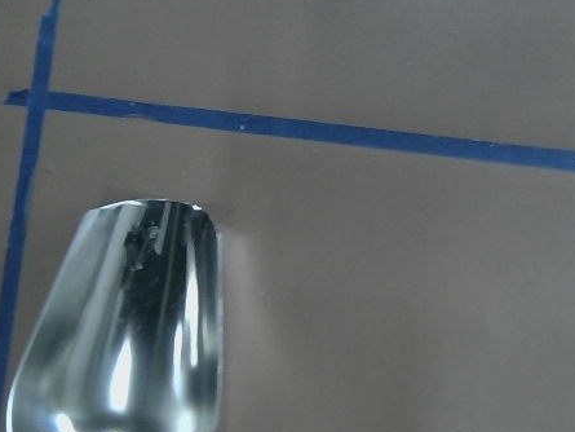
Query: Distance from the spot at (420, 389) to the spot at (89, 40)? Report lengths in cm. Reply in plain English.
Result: Measured in 3D, the distance from the spot at (89, 40) to the spot at (420, 389) is 25.4 centimetres.
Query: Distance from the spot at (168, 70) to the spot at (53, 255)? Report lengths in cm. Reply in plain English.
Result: Measured in 3D, the distance from the spot at (53, 255) to the spot at (168, 70) is 11.7 centimetres.
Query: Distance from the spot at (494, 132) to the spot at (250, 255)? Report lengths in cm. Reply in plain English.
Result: Measured in 3D, the distance from the spot at (250, 255) to the spot at (494, 132) is 13.9 centimetres.
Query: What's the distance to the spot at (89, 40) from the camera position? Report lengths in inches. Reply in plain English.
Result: The camera sees the spot at (89, 40) at a depth of 13.1 inches.
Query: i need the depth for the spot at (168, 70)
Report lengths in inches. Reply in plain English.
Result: The spot at (168, 70) appears at a camera distance of 12.7 inches.
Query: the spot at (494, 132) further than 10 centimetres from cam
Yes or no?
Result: yes
